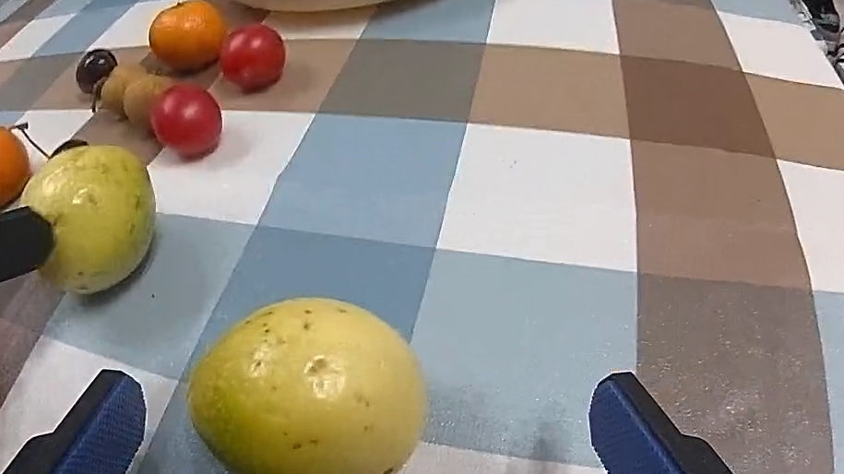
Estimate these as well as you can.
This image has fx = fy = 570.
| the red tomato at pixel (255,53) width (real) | 0.031 meters |
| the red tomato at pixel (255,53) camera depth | 0.243 meters |
